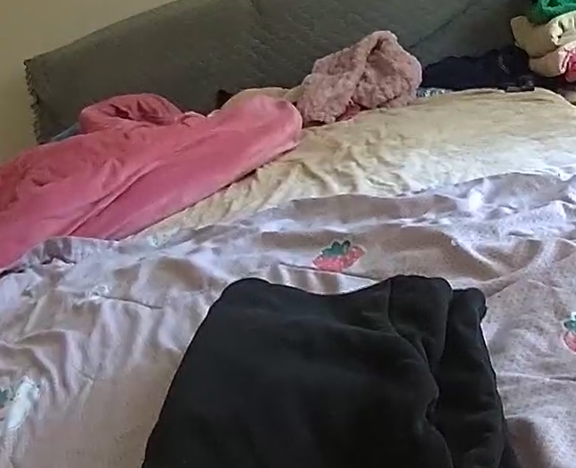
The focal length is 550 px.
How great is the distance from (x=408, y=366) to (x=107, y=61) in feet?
7.63

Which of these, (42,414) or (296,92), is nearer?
(42,414)

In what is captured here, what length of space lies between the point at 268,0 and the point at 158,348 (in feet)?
6.28

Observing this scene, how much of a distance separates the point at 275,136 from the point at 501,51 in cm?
106.2

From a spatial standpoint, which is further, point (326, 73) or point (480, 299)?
point (326, 73)

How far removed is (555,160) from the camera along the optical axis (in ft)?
2.74

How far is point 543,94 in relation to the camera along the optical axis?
4.643 feet

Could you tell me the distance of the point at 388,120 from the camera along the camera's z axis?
1.47 metres

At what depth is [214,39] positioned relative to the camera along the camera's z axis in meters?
2.16

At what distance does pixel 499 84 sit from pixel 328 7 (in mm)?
751

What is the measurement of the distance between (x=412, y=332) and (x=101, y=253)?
2.121 feet

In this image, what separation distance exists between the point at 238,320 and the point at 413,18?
6.241 feet

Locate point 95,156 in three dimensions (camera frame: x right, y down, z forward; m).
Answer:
(-0.430, -0.187, 1.167)

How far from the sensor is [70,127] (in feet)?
7.54

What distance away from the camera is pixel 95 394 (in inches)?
18.09

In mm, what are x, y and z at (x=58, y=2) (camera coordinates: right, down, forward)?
(-1155, -1183, 2363)

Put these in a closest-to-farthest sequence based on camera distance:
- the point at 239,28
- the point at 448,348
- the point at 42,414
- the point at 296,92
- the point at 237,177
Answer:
the point at 448,348
the point at 42,414
the point at 237,177
the point at 296,92
the point at 239,28

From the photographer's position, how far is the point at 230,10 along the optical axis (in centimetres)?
213.2

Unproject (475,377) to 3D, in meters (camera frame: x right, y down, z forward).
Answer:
(0.099, 0.074, 0.269)

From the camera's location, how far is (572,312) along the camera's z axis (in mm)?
371

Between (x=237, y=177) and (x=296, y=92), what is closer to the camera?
(x=237, y=177)

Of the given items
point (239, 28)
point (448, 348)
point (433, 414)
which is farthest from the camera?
point (239, 28)

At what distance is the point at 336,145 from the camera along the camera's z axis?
1297 millimetres
